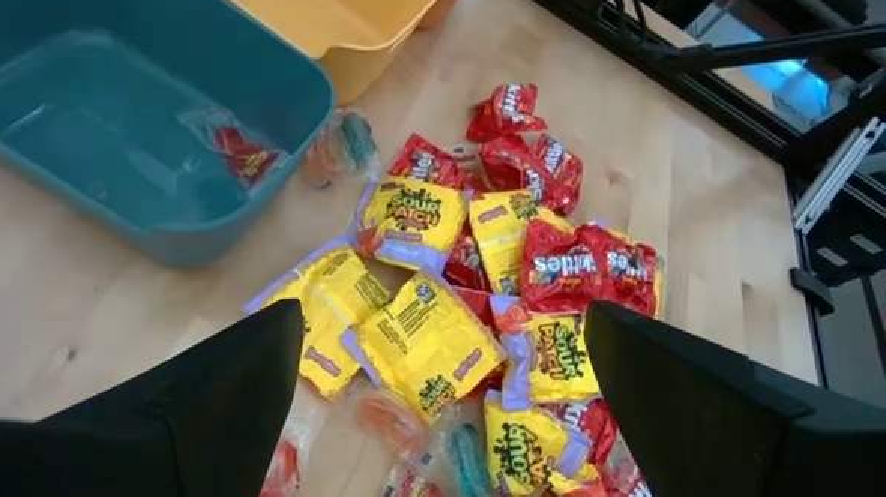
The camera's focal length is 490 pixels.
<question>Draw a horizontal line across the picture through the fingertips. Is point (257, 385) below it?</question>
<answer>Yes.</answer>
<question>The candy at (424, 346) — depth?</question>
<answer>Looks like 30.2 centimeters.</answer>
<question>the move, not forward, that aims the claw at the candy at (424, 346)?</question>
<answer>It needs 0.2 centimeters left and 11.1 centimeters down.</answer>
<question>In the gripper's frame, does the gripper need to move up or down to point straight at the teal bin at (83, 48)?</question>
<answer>Move up.</answer>
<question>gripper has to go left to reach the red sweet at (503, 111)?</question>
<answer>no</answer>
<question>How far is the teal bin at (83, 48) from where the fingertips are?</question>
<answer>Roughly 34.8 centimeters.</answer>
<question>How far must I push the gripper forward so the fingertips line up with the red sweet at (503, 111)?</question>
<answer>35.3 centimeters more.</answer>
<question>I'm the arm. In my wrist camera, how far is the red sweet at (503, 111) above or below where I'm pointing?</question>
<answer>Shift 1.1 centimeters up to line up.</answer>
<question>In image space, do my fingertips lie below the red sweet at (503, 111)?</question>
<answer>Yes.</answer>
